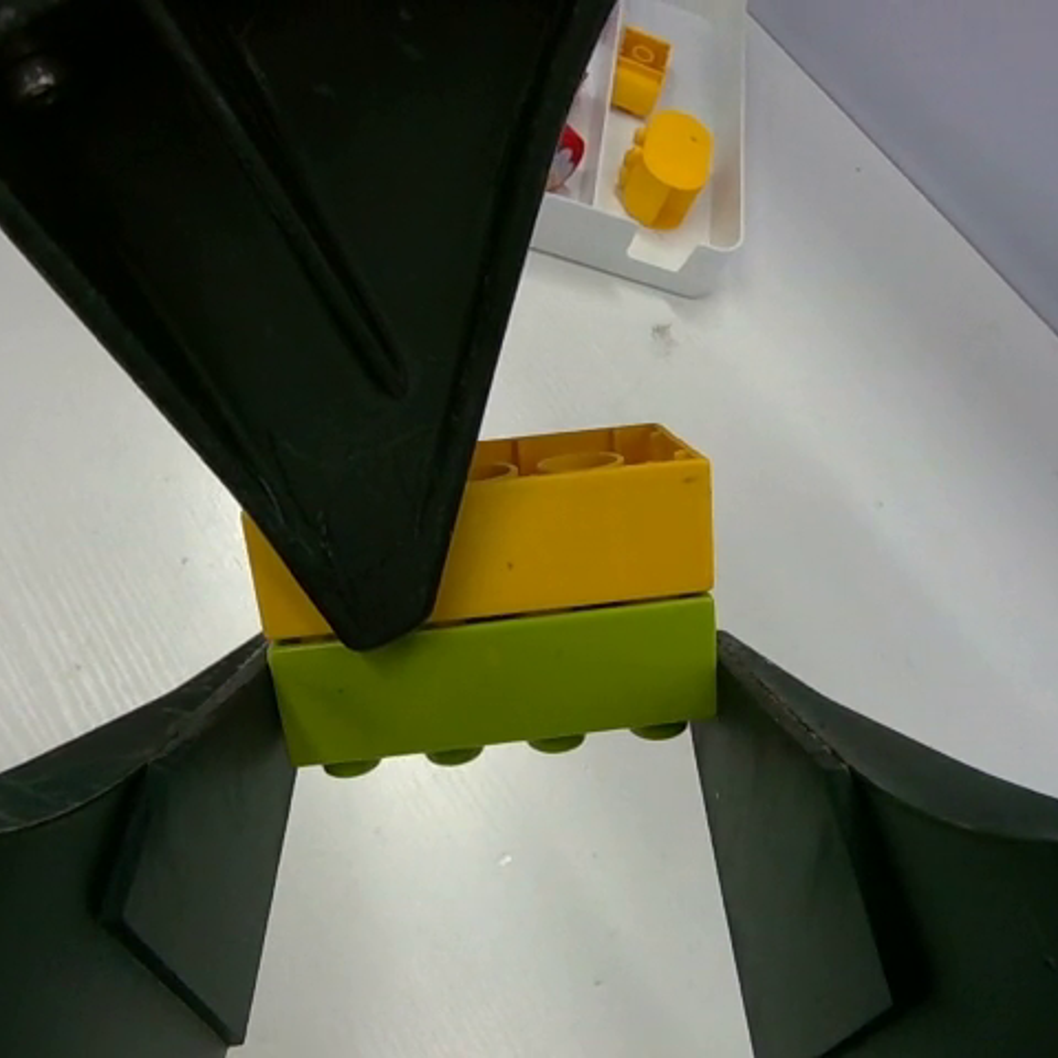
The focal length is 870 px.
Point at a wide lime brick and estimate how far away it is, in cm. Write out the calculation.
Position in the image: (607, 666)
Edge pixels: (281, 706), (715, 656)
Apparent size = sqrt((715 - 281)^2 + (706 - 656)^2) = 437 px
True size ≈ 6.3 cm
Depth = focal length * true size / apparent size = 870 * 6.3 / 437 = 12.5 cm
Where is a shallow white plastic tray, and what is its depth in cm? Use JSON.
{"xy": [583, 221], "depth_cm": 43.4}
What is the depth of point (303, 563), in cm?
11.0
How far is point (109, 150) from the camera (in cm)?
8.1
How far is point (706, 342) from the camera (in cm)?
45.9
